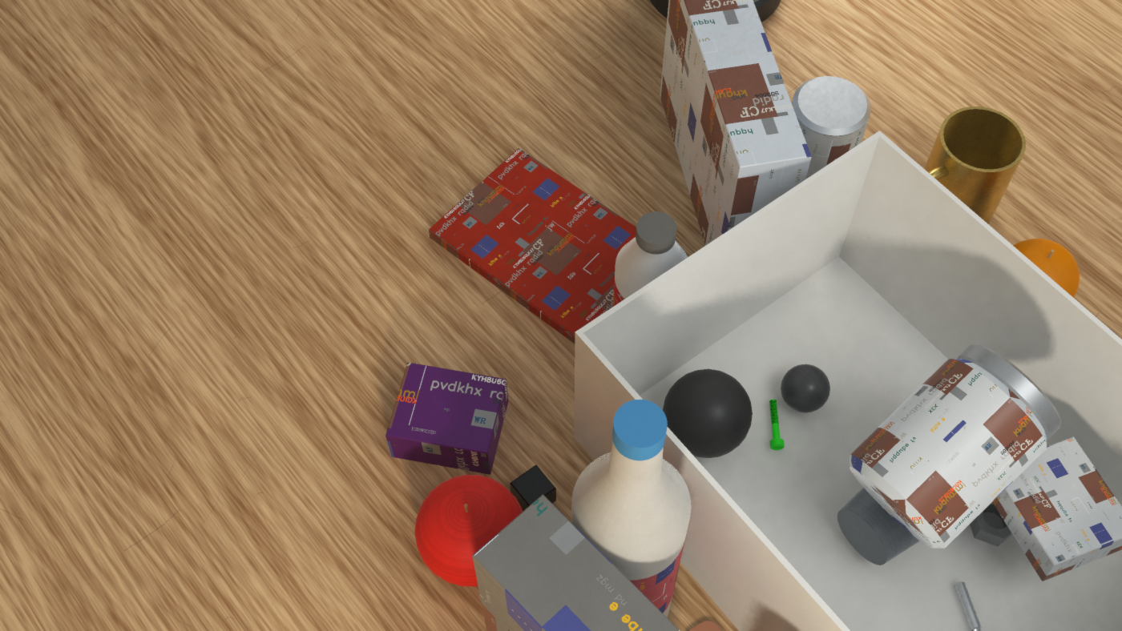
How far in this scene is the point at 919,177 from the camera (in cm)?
94.1

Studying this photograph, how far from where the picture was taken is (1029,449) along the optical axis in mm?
830

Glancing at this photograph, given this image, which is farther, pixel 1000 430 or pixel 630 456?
pixel 1000 430

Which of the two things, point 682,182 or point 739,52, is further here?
point 682,182

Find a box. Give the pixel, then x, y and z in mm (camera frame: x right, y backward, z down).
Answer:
[728, 112], at (133, -970, -161)

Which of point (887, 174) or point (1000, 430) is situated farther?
point (887, 174)

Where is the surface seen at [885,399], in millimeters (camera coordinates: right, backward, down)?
(270, -1022, 70)

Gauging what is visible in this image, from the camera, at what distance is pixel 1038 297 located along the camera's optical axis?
902mm

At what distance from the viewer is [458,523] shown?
0.890 meters

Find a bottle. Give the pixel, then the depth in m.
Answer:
(636,504), 0.732 m

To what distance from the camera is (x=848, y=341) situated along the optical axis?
1.052m

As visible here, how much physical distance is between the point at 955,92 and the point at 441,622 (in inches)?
27.96

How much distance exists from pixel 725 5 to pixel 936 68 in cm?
29.9

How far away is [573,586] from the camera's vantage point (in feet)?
2.440

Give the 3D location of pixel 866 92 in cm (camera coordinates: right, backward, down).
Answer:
(29.9, -120.1, -21.8)

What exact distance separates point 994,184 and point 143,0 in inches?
33.86

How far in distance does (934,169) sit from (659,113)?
275 mm

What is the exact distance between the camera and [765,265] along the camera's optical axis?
0.997 m

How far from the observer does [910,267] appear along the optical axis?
101.5cm
